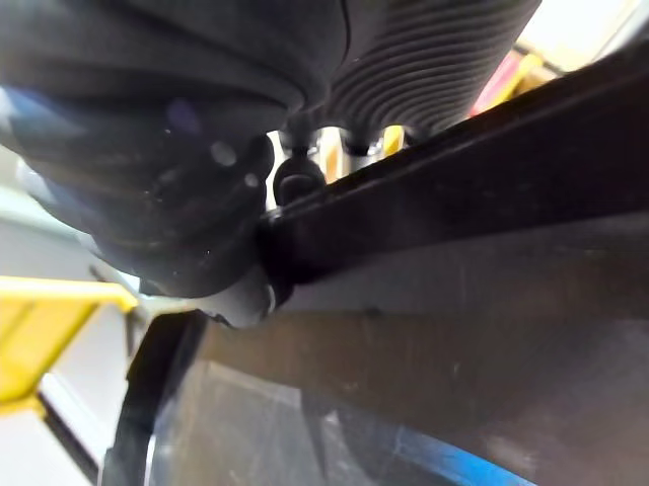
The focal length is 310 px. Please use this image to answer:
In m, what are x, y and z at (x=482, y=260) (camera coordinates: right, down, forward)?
(0.041, 0.001, 0.077)

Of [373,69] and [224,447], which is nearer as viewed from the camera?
[373,69]

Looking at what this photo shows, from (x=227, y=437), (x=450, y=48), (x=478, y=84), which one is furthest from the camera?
(x=227, y=437)

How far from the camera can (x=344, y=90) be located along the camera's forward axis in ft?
0.256

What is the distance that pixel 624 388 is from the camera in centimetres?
6.5

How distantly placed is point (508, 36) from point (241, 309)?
0.094m

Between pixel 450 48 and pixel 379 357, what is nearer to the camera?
pixel 450 48

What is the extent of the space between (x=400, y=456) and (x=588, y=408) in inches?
1.92

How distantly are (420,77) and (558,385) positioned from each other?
7.9cm

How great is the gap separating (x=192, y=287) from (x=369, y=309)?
2.01 inches

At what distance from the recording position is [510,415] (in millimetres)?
76

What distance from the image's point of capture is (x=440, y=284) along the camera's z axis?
0.083m

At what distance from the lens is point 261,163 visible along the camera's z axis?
6.3cm

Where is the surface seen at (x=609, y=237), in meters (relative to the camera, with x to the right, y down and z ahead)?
(0.061, -0.004, 0.065)

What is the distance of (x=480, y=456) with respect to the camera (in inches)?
3.10

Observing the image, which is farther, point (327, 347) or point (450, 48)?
point (327, 347)

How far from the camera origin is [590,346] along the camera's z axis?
67mm

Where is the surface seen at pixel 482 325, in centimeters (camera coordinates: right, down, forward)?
(4.1, 1.8, 7.8)

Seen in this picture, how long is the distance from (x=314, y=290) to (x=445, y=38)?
74 mm

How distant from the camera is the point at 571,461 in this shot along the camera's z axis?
0.223 ft

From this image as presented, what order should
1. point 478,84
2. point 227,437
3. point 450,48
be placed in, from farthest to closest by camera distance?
point 227,437, point 478,84, point 450,48

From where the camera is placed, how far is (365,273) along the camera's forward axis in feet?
0.306

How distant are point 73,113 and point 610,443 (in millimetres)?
115
